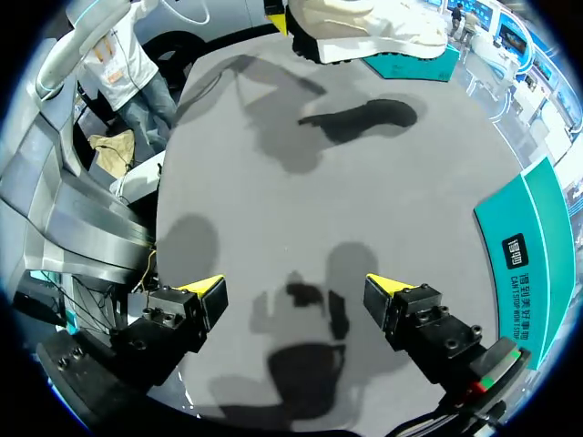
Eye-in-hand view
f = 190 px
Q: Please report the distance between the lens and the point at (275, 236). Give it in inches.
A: 11.3in
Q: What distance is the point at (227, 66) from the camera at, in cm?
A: 53.5cm
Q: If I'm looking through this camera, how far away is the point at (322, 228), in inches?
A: 11.1in
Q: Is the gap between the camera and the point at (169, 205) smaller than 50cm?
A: Yep
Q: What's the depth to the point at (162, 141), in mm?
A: 1054mm
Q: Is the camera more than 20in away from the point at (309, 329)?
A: Nope
